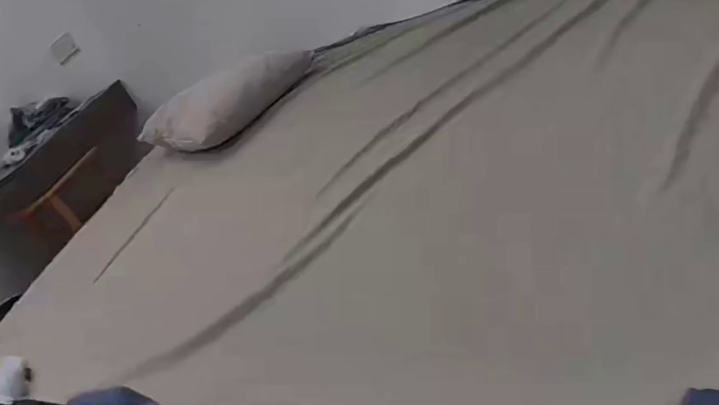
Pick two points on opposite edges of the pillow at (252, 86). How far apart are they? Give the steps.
Physical size ≈ 49.2 cm
Endpoints: (157, 144), (310, 52)
Size in pixels = sqrt((310 - 157)^2 + (144 - 52)^2) = 179 px
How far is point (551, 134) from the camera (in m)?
0.589
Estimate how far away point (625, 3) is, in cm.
77.7
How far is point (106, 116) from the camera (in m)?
1.791
